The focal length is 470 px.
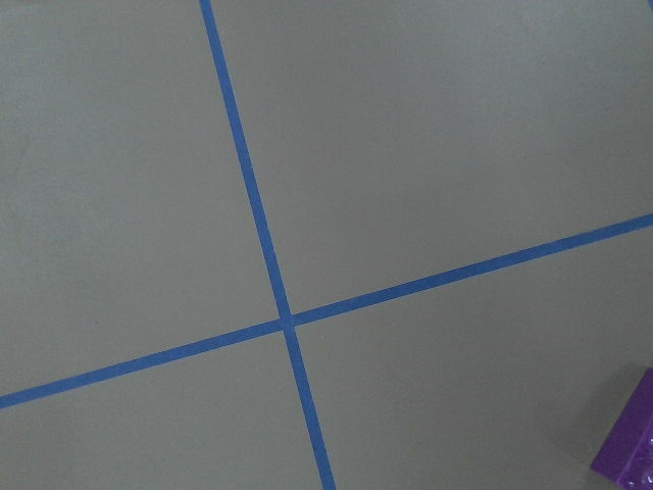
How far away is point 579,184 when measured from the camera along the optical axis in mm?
405

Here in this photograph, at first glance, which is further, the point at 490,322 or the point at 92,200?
the point at 92,200

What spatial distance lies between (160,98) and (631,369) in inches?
18.23

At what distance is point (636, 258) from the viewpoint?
394 millimetres

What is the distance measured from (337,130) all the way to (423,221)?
0.111 metres

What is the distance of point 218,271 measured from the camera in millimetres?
406

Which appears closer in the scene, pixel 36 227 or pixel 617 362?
pixel 617 362

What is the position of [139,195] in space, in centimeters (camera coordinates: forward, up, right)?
(41.9, 4.6, -16.6)

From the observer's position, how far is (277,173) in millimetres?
417

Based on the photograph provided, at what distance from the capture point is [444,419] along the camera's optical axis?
15.01 inches

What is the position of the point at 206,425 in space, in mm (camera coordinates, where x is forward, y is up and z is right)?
(388, -145, -98)

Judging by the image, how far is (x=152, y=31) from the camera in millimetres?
443

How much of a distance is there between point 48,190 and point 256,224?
0.626ft

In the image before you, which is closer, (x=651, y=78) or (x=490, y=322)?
(x=490, y=322)

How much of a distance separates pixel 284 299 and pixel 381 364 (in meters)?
0.097

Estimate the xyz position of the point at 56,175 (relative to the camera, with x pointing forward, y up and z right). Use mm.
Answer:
(425, 65, -243)

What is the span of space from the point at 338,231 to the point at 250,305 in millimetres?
98

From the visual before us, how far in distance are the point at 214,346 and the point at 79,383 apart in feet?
0.387

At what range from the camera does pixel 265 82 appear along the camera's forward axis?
431 mm

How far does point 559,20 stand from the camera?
428 millimetres

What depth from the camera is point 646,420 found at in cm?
35.3
